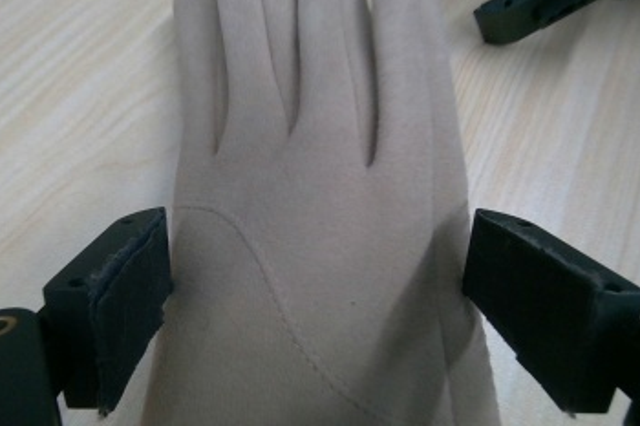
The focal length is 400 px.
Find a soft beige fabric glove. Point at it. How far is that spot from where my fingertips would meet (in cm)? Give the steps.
Where the fingertips would meet: pixel (317, 233), depth: about 11.4 cm
Soft beige fabric glove: pixel (322, 331), depth: about 9.7 cm
Ahead = object depth - fingertip depth = 9.7 - 11.4 = -1.7 cm
Right of the fingertips: about 0.0 cm
Down from the fingertips: about 2.3 cm
Straight-line distance = sqrt(ahead^2 + right^2 + down^2) = sqrt((-1.7)^2 + 0.0^2 + 2.3^2) = 2.9 cm
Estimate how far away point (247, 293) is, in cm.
10.0
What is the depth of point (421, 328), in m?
0.10
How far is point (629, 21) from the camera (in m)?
0.18
